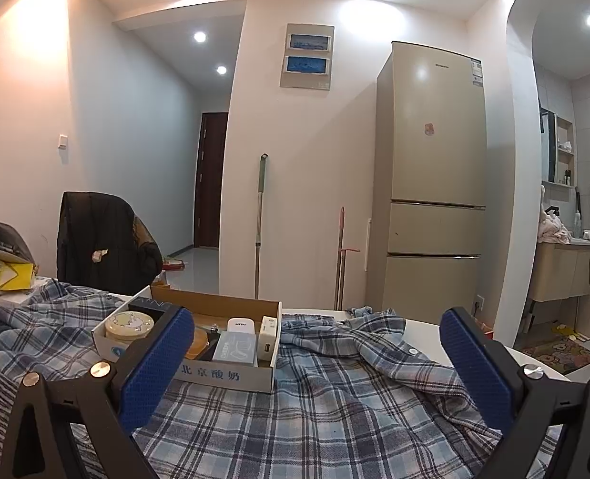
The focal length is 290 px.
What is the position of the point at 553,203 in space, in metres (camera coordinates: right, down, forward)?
(2.062, -0.260, 1.659)

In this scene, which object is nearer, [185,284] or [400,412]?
[400,412]

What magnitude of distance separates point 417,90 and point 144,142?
280.1 centimetres

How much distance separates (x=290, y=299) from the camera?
73.31 inches

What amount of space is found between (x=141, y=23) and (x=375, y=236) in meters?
2.606

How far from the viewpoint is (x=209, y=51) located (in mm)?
2637

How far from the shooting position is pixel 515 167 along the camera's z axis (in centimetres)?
127.0

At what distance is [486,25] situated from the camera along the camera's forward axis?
1.284m

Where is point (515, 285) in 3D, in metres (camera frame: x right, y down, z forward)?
(1.308, 0.301, 1.372)

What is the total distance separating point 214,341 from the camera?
1.179 feet

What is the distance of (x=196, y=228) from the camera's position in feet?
14.933

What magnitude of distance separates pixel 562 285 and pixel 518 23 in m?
1.768

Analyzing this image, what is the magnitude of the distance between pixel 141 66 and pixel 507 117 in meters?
3.268

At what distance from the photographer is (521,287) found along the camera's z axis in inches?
54.03

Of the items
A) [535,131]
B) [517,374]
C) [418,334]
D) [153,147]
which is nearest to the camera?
[517,374]

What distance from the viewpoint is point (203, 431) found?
229 millimetres

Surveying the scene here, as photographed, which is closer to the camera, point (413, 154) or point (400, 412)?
point (400, 412)

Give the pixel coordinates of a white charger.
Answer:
(269,336)
